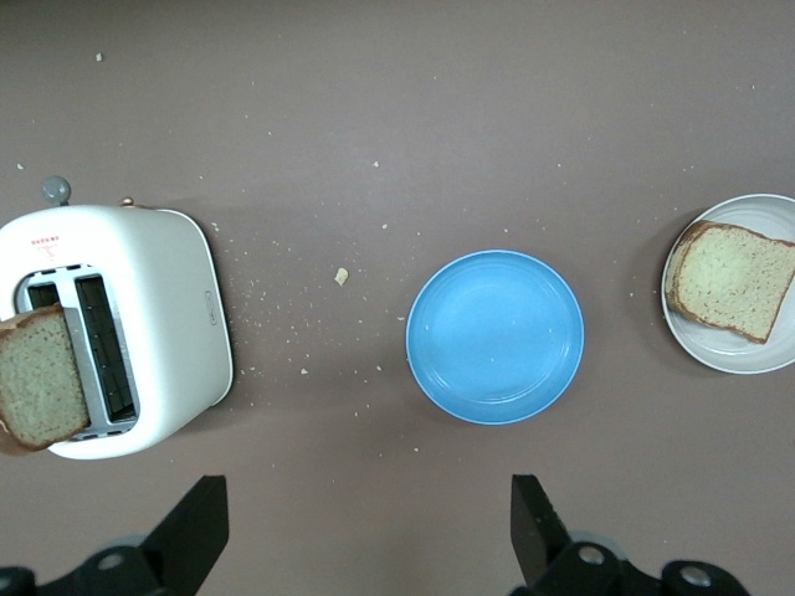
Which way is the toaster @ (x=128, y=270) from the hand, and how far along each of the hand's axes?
21.8 cm to the left, 6.9 cm up and 24.2 cm forward

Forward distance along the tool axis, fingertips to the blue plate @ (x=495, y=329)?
About 39.0 cm

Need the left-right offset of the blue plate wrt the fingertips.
11.7 cm to the right

